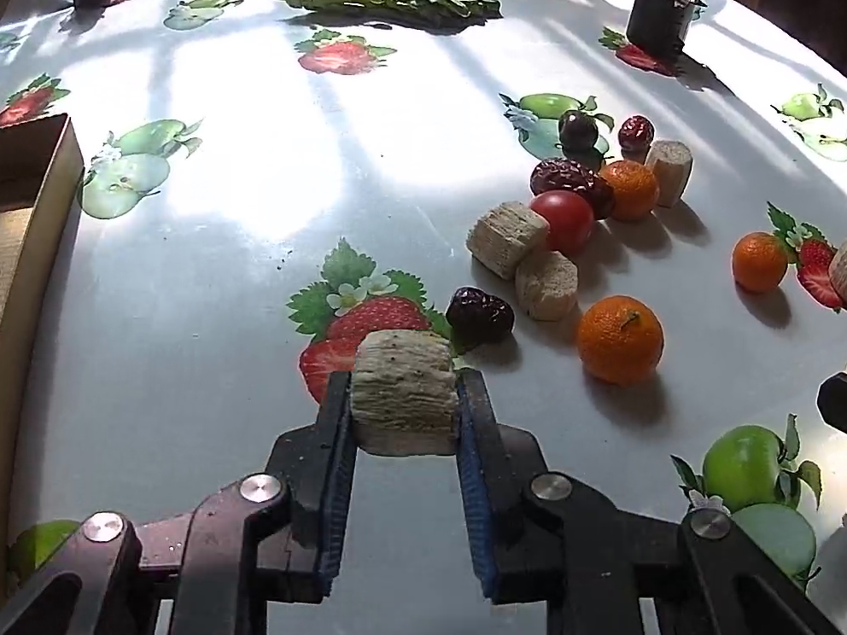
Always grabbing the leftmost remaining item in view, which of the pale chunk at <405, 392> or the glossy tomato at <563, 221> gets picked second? the glossy tomato
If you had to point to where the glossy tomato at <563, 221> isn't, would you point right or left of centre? left
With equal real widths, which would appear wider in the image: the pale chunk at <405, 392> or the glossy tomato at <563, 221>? the pale chunk
